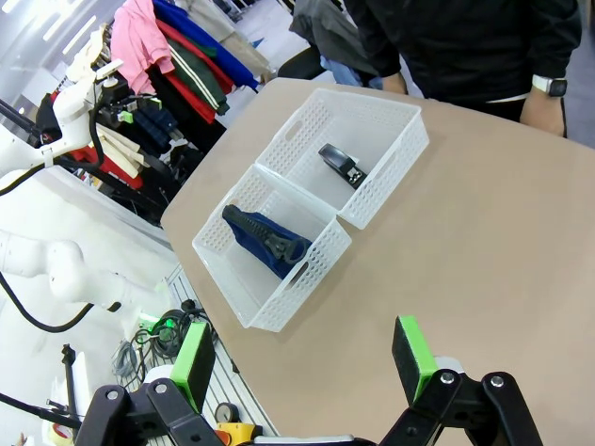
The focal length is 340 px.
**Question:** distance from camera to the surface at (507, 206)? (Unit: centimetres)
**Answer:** Approximately 39.9 centimetres

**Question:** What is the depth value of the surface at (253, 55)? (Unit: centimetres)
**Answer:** Approximately 307.2 centimetres

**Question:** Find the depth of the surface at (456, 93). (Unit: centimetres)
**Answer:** Approximately 58.9 centimetres

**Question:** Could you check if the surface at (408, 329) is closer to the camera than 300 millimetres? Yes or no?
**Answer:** Yes

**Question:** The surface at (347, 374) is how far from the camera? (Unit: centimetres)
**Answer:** Approximately 42.7 centimetres

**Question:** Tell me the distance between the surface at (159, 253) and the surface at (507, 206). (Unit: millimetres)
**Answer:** Approximately 2089 millimetres

